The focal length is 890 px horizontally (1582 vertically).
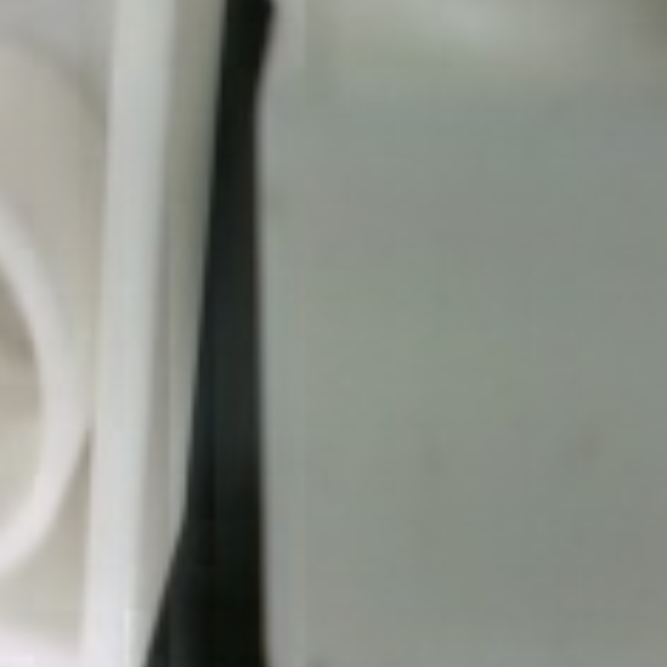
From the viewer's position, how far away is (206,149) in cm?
13.8

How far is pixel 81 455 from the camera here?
0.137 m

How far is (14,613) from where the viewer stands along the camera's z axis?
0.132m

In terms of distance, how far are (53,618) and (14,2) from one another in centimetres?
5.3

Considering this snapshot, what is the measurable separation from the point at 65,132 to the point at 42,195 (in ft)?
0.037

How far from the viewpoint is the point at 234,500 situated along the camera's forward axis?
0.158 metres

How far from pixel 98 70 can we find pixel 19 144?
1.8cm

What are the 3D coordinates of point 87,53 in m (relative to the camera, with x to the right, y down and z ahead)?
(-0.038, -0.024, 0.141)

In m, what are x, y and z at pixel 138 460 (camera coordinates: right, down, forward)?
(-0.026, 0.010, 0.124)

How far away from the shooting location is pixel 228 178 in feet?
0.471

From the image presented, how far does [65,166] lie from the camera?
0.433ft

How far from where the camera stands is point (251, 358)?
151 mm

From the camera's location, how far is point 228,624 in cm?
16.4

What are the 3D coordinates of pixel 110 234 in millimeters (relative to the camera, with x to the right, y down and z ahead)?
(-28, -7, 117)

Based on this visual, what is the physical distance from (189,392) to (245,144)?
0.086 feet

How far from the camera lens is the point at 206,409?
0.154 meters
